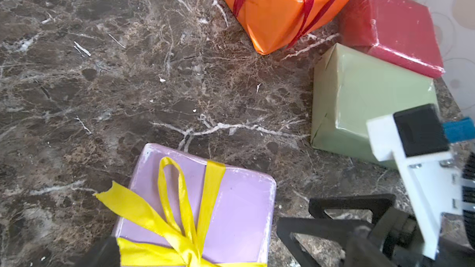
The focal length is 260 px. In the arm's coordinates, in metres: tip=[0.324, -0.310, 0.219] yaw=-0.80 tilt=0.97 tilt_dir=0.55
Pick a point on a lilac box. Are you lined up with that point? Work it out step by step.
Lilac box: pixel (236, 218)
Spot straight below the gripper: (182, 248)
Offset right in the picture ≈ 0.047 m
Offset up in the picture ≈ 0.021 m
Picture right, in the arm's axes = (cos(yaw), sin(yaw)) = (cos(-0.80), sin(-0.80)) = (0.697, -0.717)
Picture up, in the arm's axes = (-sin(yaw), cos(yaw)) = (0.717, 0.697)
Move = offset right × picture right + offset up × picture up = 0.047 × (0.697, -0.717) + 0.021 × (0.717, 0.697) = (0.048, -0.019) m
Goal = tip + move = (0.324, -0.310) + (0.048, -0.019) = (0.372, -0.329) m
Length of the move = √(0.048² + (-0.019)²) = 0.052 m
Lined up (within 0.02 m)? 0.052 ≥ 0.02, so no
